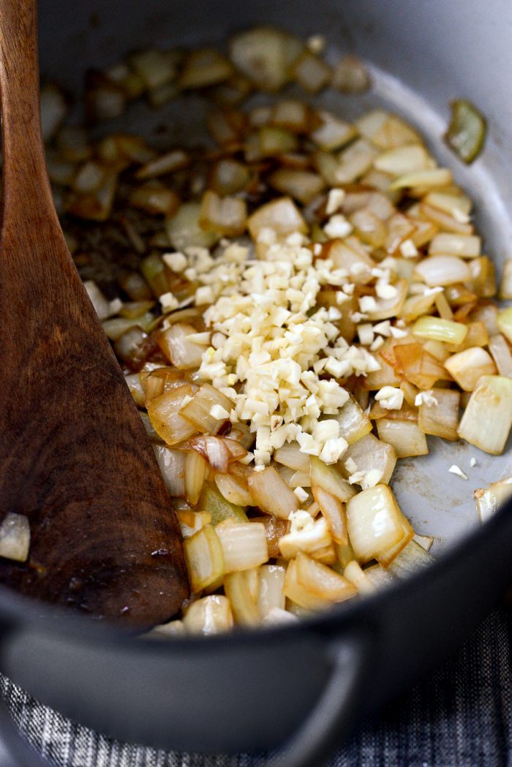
2.2 centimetres: is the minced garlic @ (277,343) wider than that?
Yep.

How much is the width of the translucent onion piece @ (377,526)? (Unit: cm)
1.7

How far is the translucent onion piece @ (377,526) from me, looking through this camera? (Unit: cm)
26.4

Could you tell me how far apart the minced garlic @ (277,343) and the translucent onion piece @ (377,526) really are? (Unit: cm)
4.7

